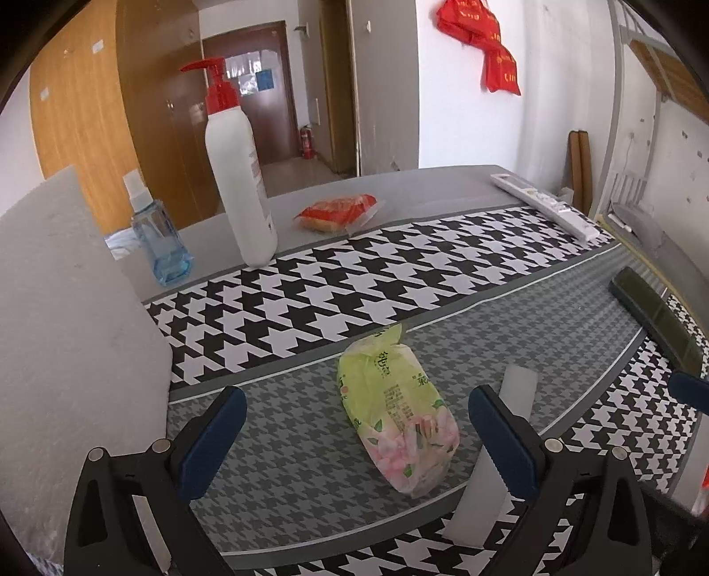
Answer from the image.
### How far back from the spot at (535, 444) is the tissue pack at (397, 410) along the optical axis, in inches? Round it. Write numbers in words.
two inches

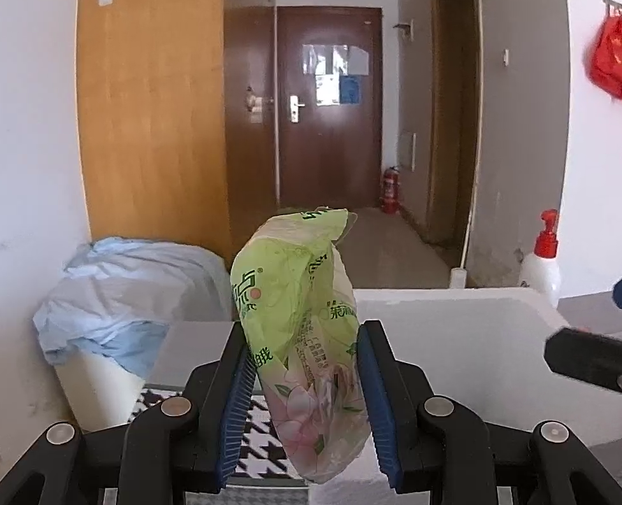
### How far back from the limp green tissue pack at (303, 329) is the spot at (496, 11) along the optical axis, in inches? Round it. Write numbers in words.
fifty-six inches

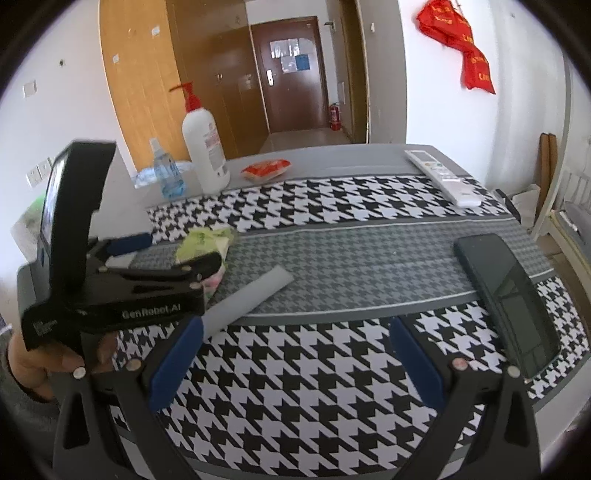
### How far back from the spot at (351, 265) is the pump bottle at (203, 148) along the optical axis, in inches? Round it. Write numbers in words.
four inches

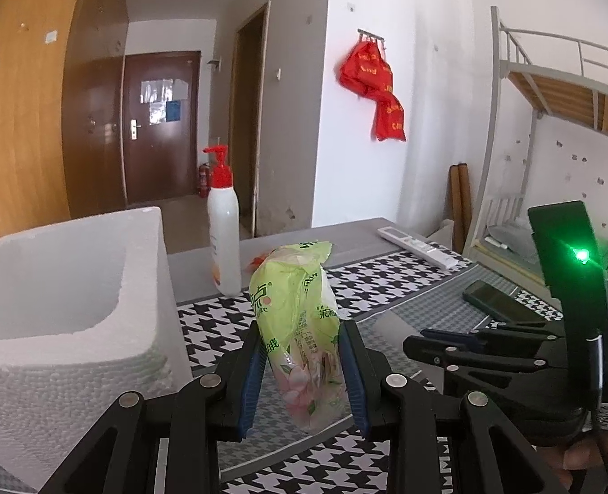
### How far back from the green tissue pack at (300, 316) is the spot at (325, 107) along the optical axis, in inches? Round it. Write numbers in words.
forty-seven inches

